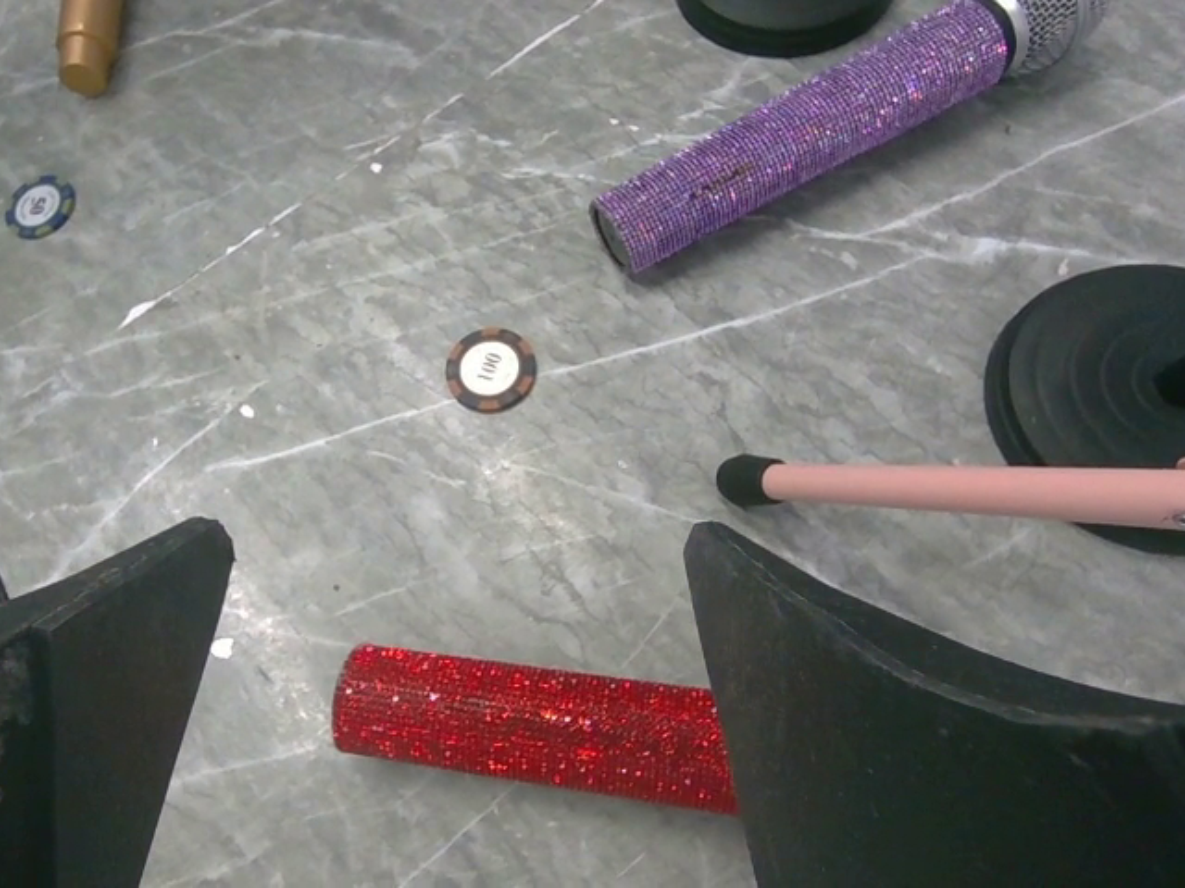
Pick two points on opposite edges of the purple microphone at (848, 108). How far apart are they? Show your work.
Physical size: about 3.7 cm
Opposite edges: (830, 71), (869, 149)
Size in pixels = sqrt((869 - 830)^2 + (149 - 71)^2) = 87 px
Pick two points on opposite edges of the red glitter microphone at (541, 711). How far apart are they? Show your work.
Physical size: about 3.7 cm
Opposite edges: (531, 782), (547, 670)
Size in pixels = sqrt((547 - 531)^2 + (782 - 670)^2) = 113 px
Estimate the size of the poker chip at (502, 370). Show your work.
Physical size: about 4.0 cm
Opposite edges: (447, 370), (536, 370)
Size in pixels = 536 - 447 = 89 px
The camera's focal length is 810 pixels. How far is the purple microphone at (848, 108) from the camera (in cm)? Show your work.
Distance = focal length * physical size / size in pixels = 810 * 3.7 / 87 = 34.4 cm
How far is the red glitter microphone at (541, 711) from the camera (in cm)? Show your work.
Distance = focal length * physical size / size in pixels = 810 * 3.7 / 113 = 26.5 cm
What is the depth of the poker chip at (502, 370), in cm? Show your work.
Distance = focal length * physical size / size in pixels = 810 * 4.0 / 89 = 36.4 cm
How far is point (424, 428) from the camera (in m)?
0.353
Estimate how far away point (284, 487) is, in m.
0.354
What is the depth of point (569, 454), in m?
0.338
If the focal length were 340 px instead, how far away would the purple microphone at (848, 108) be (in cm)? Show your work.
Distance = focal length * physical size / size in pixels = 340 * 3.7 / 87 = 14.5 cm
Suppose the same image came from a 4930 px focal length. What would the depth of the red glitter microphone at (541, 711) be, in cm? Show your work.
Distance = focal length * physical size / size in pixels = 4930 * 3.7 / 113 = 161.4 cm
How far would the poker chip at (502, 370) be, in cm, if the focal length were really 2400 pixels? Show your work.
Distance = focal length * physical size / size in pixels = 2400 * 4.0 / 89 = 107.9 cm
